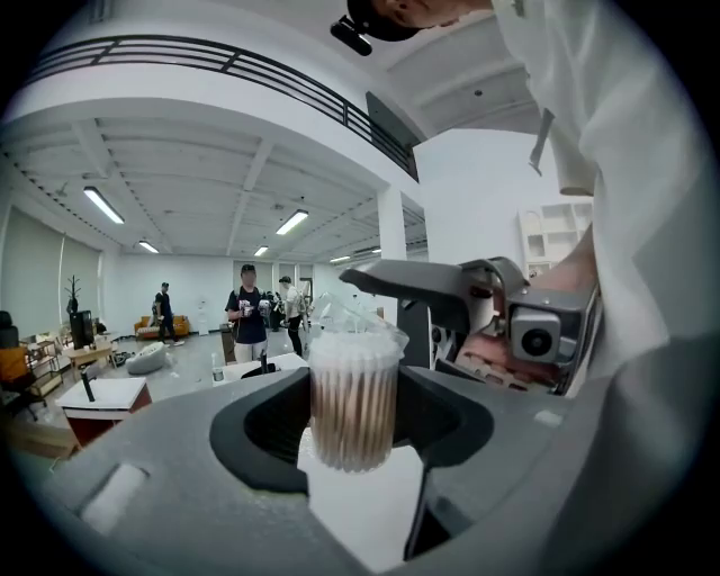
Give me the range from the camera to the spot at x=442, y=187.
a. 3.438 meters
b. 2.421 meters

b

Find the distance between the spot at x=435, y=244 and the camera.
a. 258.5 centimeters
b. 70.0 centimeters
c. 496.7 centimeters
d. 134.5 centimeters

a

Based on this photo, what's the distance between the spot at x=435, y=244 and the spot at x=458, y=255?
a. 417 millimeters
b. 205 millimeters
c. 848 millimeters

a

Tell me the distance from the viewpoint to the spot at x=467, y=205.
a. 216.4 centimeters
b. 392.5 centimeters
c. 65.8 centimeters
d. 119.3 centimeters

a

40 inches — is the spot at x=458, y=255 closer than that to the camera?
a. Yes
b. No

b

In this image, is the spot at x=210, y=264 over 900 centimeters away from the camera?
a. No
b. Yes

a

